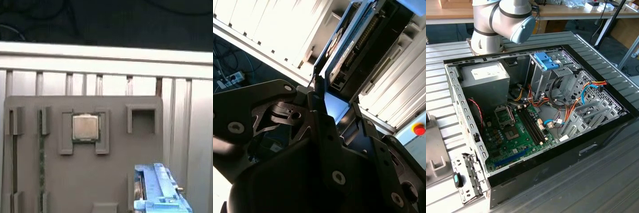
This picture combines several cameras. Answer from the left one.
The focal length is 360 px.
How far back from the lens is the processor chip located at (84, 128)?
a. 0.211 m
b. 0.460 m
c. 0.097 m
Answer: b.
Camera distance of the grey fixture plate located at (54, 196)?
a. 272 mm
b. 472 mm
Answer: b.
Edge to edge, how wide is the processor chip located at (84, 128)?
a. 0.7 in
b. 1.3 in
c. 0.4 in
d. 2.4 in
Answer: b.
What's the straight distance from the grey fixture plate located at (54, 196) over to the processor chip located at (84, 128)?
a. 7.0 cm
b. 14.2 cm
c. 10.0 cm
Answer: c.
